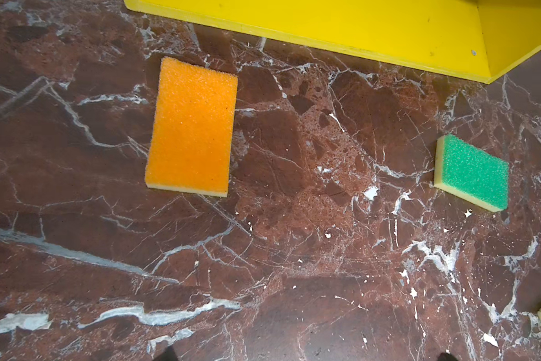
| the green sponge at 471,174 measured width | 3 inches |
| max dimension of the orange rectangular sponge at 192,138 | 5 inches |
